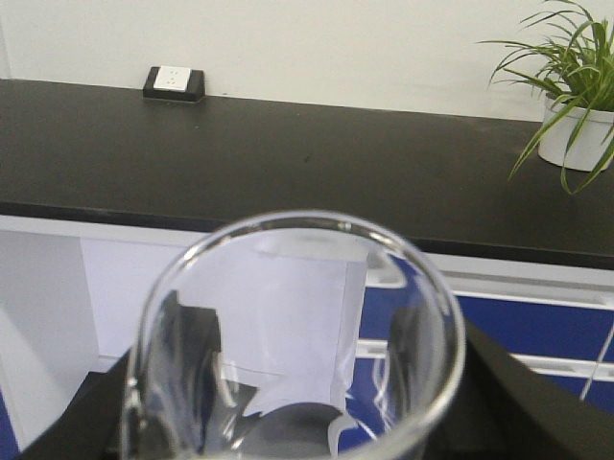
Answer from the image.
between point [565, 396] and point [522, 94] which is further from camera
point [522, 94]
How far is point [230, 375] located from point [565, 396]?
70 mm
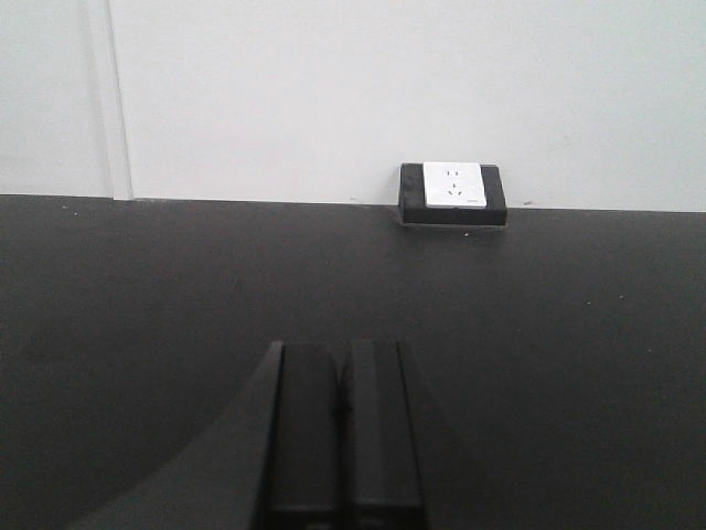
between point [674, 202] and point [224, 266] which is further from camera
point [674, 202]
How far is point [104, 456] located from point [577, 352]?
377 mm
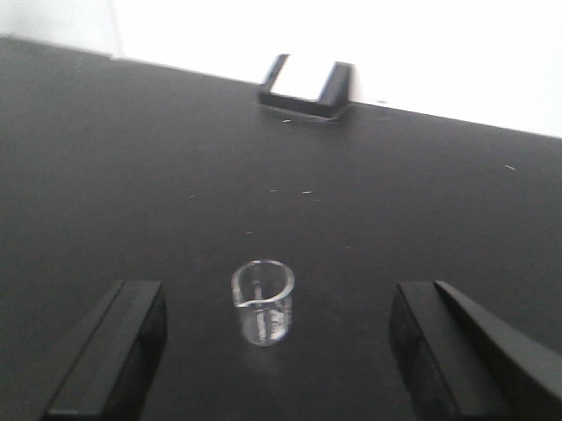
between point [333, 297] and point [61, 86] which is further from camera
point [61, 86]
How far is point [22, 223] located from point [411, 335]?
529 mm
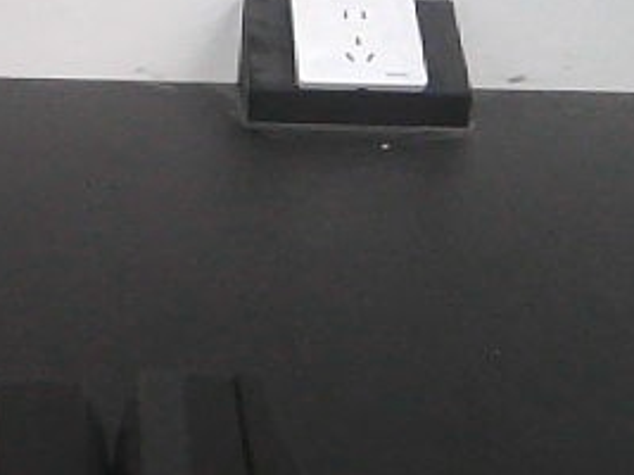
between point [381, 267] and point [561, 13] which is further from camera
point [561, 13]
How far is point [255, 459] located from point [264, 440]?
4 mm
